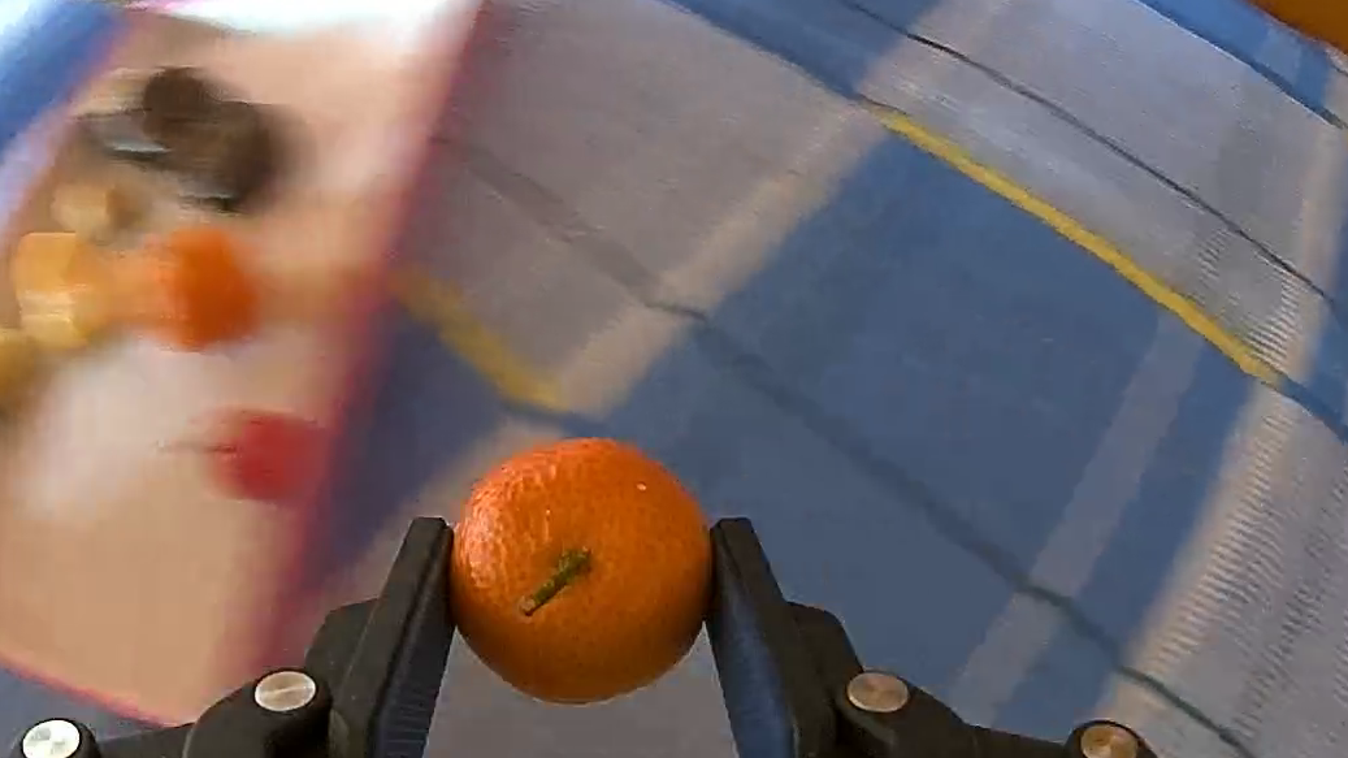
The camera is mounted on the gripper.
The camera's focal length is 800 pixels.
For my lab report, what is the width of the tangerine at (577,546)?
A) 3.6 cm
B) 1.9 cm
A)
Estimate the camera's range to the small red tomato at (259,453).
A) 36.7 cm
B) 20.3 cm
B)
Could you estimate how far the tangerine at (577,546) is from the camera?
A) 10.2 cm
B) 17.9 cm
A)
